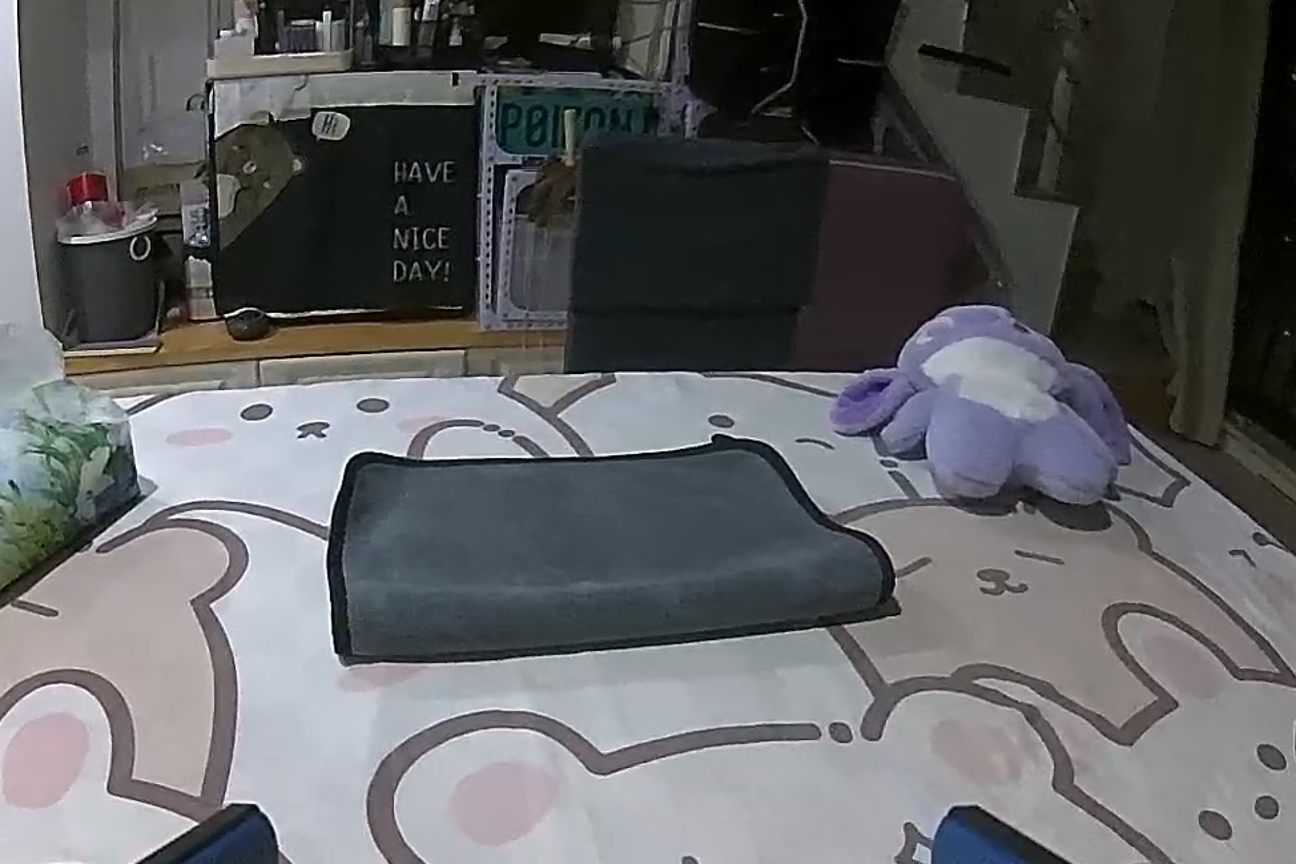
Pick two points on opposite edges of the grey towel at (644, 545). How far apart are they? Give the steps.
Physical size ≈ 30.7 cm
Endpoints: (326, 562), (866, 534)
Size in the image = √((866 − 326)² + (562 − 534)²) = 541 px
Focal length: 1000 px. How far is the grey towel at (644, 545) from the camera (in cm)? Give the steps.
Distance from the camera = focal length × physical size ÷ size in the image = 1000 × 30.7 ÷ 541 = 56.7 cm
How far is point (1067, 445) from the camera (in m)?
0.641
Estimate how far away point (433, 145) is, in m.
2.061
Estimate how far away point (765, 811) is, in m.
0.421
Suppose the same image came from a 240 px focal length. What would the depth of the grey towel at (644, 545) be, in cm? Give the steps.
Distance from the camera = focal length × physical size ÷ size in the image = 240 × 30.7 ÷ 541 = 13.6 cm
